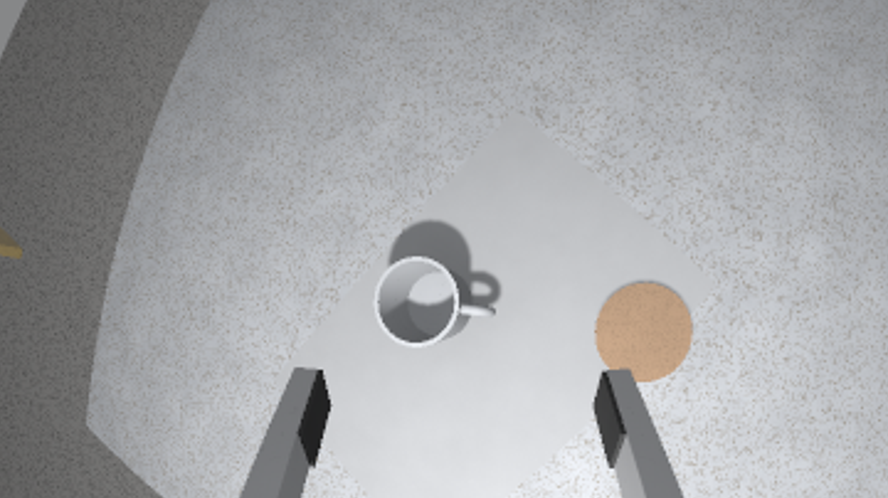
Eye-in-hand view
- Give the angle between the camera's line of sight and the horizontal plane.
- 71 degrees
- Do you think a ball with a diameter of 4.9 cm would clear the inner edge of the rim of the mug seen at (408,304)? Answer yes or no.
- Yes
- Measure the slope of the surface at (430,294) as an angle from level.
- 1 degree
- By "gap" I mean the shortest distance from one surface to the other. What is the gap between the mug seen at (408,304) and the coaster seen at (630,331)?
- 10.0 cm
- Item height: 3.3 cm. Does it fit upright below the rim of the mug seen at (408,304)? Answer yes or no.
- Yes
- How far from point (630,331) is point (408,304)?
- 23.3 cm
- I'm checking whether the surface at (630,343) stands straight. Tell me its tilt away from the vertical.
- 90 degrees
